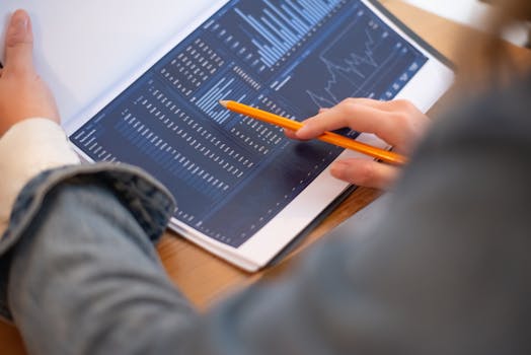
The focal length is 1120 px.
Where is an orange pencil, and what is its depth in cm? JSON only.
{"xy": [323, 137], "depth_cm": 83.9}
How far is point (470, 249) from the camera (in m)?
0.543
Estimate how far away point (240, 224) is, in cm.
79.5
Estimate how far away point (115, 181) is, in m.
0.758
